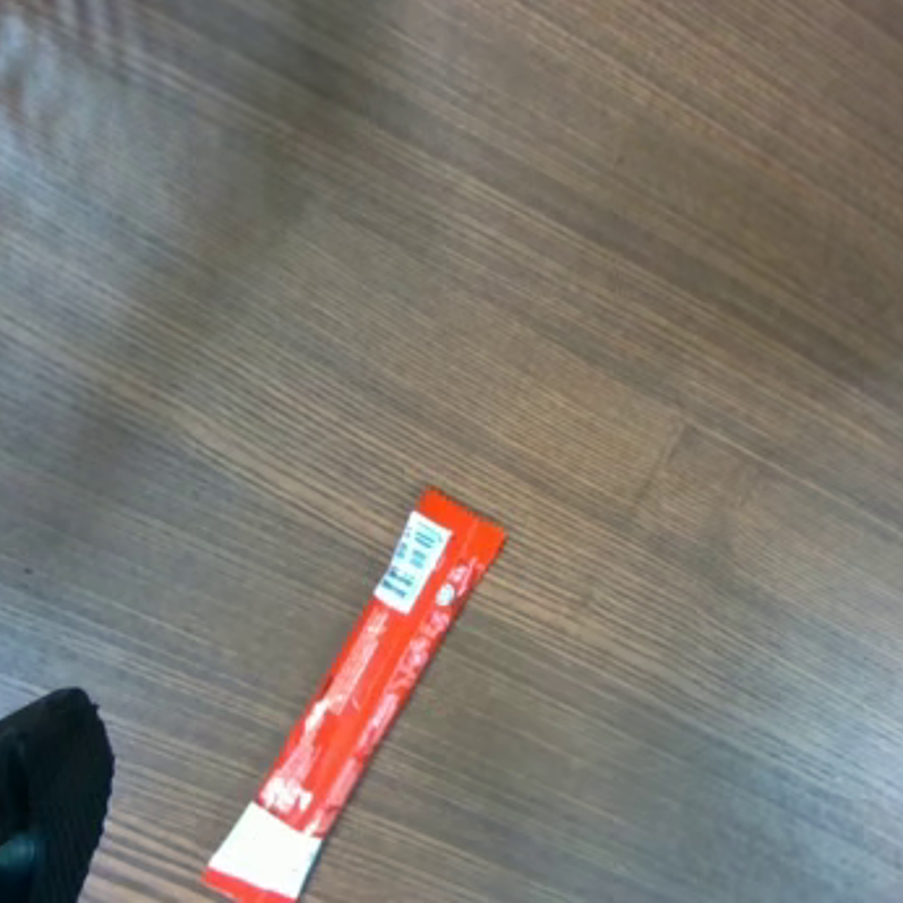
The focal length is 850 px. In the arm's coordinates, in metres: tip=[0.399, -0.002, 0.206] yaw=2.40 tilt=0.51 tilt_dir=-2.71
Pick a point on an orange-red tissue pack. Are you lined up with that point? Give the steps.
Orange-red tissue pack: at (452, 541)
Where the gripper would land: (400, 534)
Gap right in the picture ≈ 0.019 m
Gap up in the picture ≈ -0.003 m
Picture right, in the arm's axes = (cos(yaw), sin(yaw)) = (cos(2.40), sin(2.40)) = (-0.737, 0.675)
Picture up, in the arm's axes = (-sin(yaw), cos(yaw)) = (-0.675, -0.737)
Move = gap right × picture right + gap up × picture up = 0.019 × (-0.737, 0.675) + (-0.003) × (-0.675, -0.737) = (-0.012, 0.015) m
Goal = tip + move = (0.399, -0.002) + (-0.012, 0.015) = (0.387, 0.013) m
Length of the move = √((-0.012)² + 0.015²) = 0.019 m
Lined up (within 0.02 m)? 0.019 < 0.02, so yes
